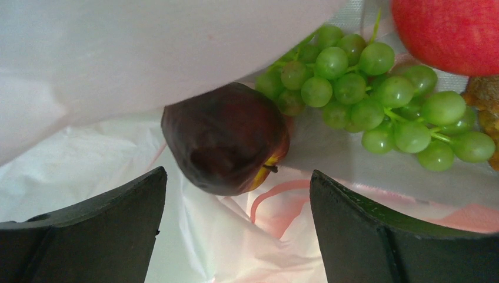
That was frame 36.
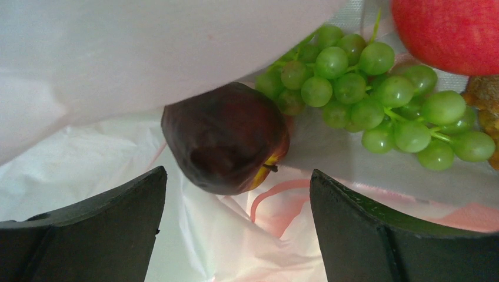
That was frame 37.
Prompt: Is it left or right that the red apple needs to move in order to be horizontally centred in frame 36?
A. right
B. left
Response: B.

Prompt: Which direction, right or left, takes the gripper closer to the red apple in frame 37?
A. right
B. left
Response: A.

